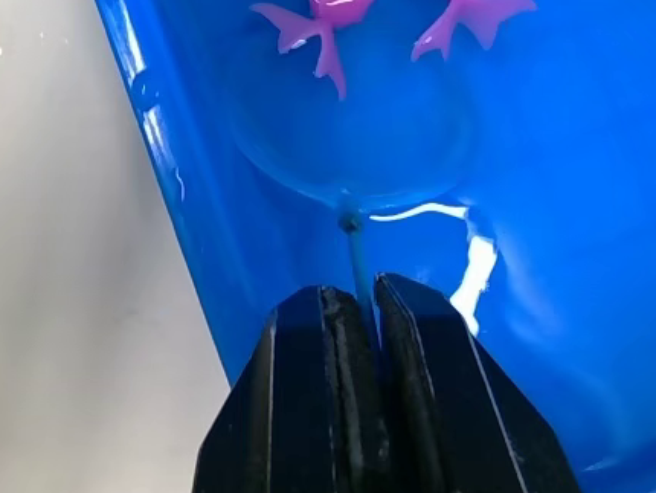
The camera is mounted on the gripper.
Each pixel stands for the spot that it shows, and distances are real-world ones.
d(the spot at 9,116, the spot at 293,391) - 7.0 inches
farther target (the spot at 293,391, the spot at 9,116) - The spot at 9,116
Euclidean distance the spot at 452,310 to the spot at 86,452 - 6.2 inches
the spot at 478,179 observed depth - 6.6 inches
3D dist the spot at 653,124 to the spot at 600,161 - 0.8 inches
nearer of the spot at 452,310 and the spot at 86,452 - The spot at 452,310
